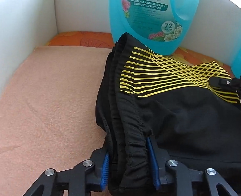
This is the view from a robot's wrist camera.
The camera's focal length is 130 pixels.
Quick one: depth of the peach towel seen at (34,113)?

Around 13.5 centimeters

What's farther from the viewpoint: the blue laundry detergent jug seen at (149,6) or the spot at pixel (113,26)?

The spot at pixel (113,26)

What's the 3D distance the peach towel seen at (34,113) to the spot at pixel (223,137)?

Around 24.1 centimeters

